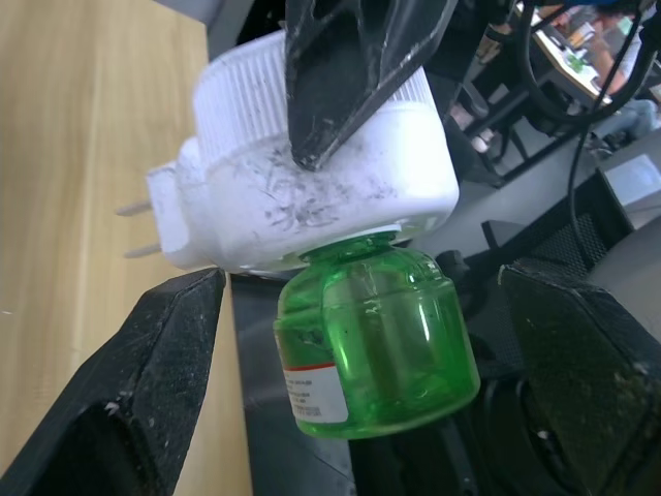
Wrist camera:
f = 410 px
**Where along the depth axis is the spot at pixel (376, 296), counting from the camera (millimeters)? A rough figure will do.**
83 millimeters

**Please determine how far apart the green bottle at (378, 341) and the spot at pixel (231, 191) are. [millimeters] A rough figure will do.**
44 millimeters

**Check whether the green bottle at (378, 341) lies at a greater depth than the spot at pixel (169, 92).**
No

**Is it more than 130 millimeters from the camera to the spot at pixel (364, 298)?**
No

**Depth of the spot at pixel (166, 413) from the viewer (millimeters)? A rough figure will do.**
67 millimeters

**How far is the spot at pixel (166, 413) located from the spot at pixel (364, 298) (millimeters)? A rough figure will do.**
41 millimeters

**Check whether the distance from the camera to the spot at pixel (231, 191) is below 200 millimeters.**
Yes

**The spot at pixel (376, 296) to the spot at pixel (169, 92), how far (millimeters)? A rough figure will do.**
357 millimeters

